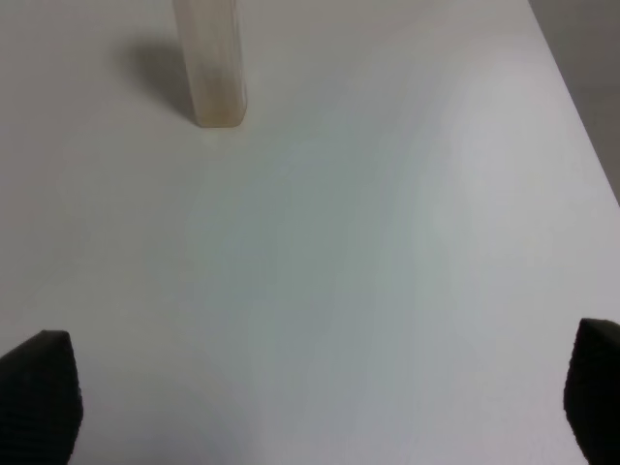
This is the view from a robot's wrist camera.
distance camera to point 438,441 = 330 millimeters
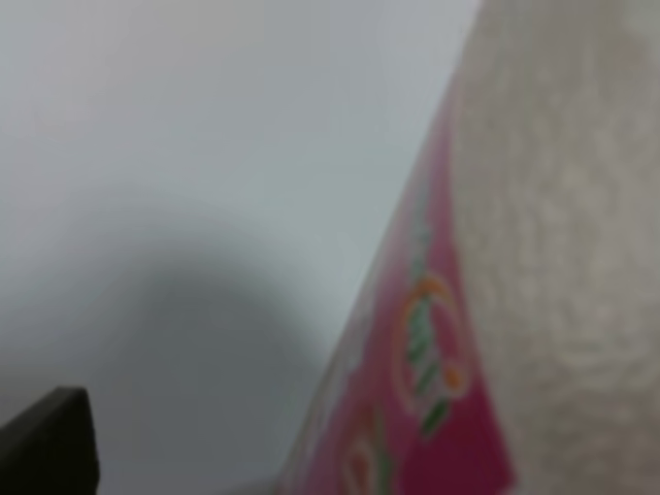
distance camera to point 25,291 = 139 millimeters
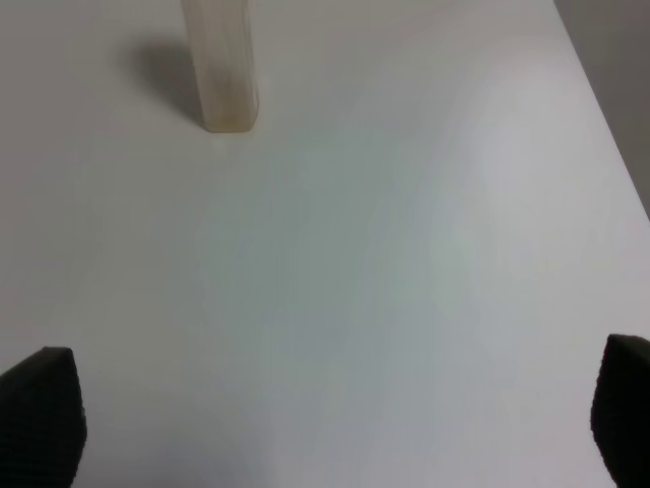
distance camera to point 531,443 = 355 millimeters
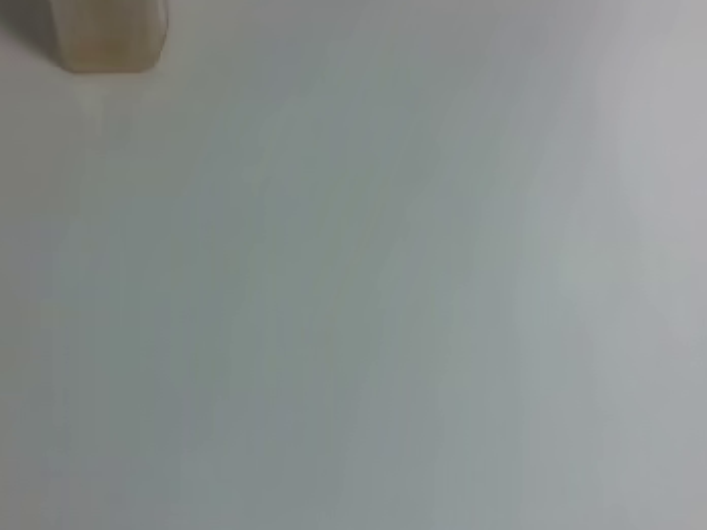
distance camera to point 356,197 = 466 millimeters
